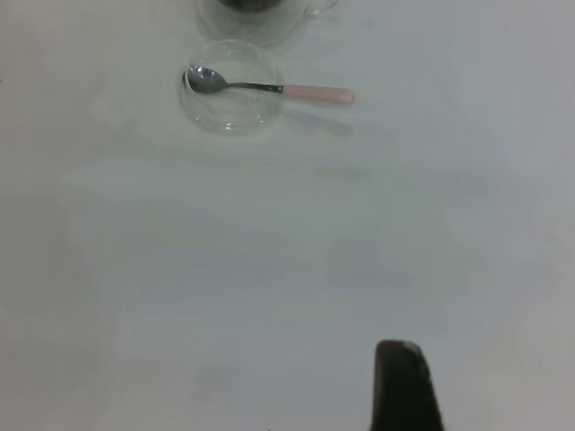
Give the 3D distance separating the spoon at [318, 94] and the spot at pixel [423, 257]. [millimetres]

167 millimetres

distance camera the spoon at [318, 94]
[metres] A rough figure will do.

0.58 metres

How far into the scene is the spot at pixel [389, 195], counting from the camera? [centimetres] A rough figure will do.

55 centimetres

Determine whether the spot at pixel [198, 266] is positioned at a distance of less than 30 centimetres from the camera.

No

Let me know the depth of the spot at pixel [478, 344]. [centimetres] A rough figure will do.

49 centimetres

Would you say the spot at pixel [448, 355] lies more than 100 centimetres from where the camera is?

No

